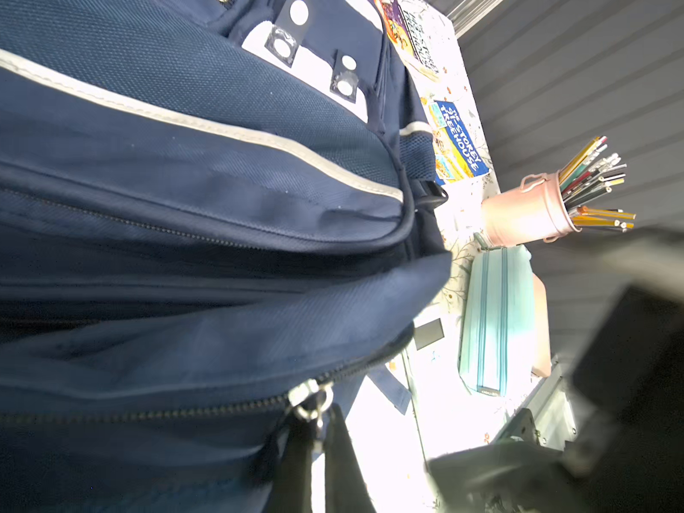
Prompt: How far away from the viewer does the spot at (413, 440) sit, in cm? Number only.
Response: 31.6

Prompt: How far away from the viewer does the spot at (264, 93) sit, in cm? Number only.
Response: 14.3

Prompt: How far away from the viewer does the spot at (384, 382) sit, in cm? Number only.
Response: 30.1

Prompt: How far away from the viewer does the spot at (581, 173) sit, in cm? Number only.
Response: 43.6

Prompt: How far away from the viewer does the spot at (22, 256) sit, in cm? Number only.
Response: 7.8

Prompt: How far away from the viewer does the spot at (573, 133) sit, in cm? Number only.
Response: 58.4

